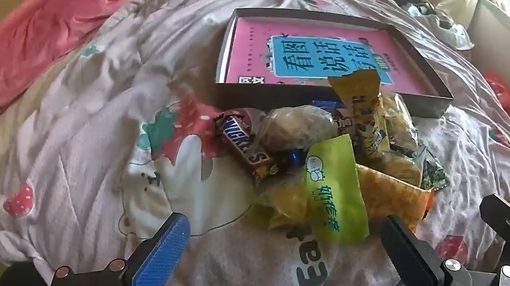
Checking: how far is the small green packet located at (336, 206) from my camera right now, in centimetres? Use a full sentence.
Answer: From where the picture was taken, the small green packet located at (336, 206) is about 15.7 centimetres away.
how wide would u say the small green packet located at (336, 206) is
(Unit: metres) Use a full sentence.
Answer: To fit around the small green packet located at (336, 206), the fingers should spread 0.038 metres.
